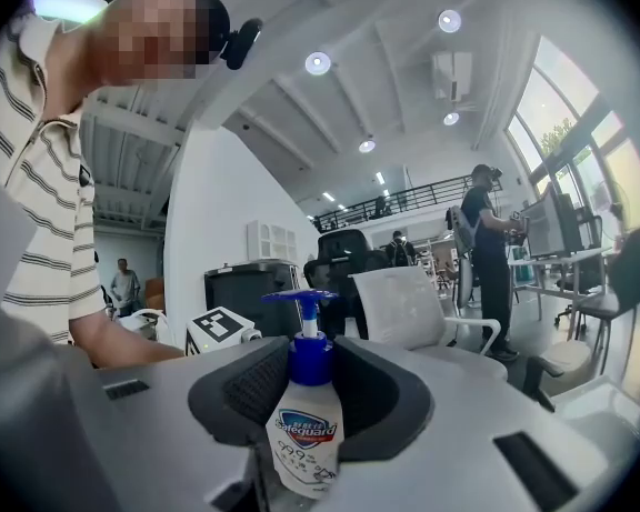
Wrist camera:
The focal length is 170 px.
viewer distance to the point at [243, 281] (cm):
96.8
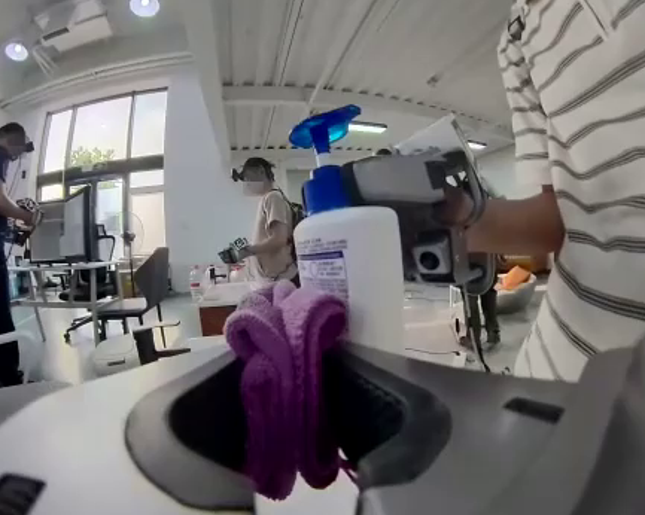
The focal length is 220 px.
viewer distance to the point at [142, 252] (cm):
343.6
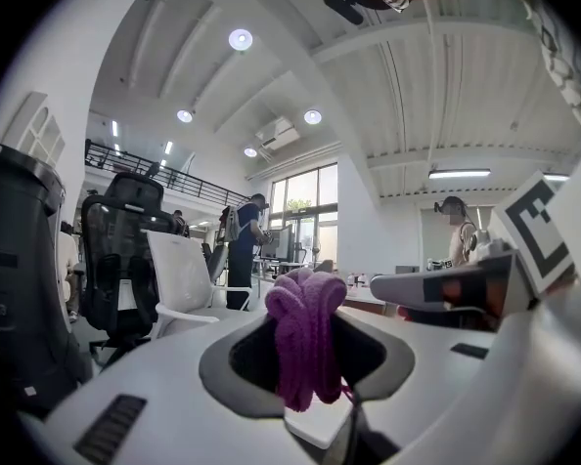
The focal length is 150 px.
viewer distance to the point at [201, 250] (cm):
92.0
